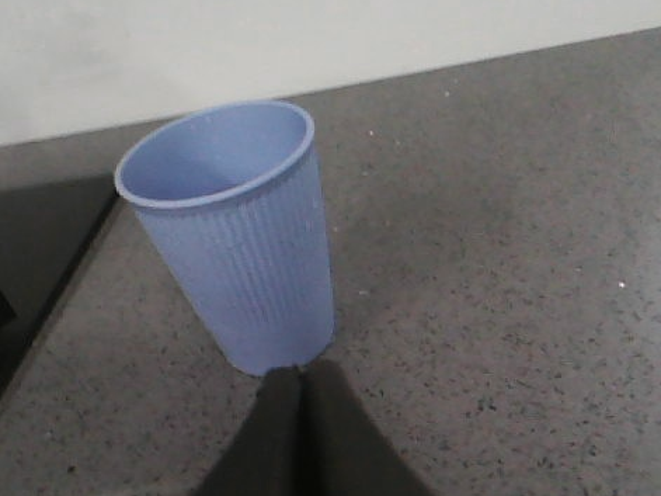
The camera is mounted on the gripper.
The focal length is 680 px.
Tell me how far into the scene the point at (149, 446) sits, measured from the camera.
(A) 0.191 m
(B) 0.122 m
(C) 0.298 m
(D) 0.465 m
(C)
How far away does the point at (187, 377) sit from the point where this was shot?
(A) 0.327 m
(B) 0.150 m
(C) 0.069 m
(A)
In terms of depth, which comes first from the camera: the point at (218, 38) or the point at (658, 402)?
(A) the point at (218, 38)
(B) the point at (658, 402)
(B)
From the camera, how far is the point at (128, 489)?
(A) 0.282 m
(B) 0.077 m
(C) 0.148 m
(A)
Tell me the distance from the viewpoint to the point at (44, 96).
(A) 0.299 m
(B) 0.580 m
(B)
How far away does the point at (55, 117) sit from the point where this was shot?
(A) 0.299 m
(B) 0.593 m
(B)
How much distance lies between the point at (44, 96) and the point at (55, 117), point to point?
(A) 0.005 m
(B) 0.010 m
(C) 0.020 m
(C)
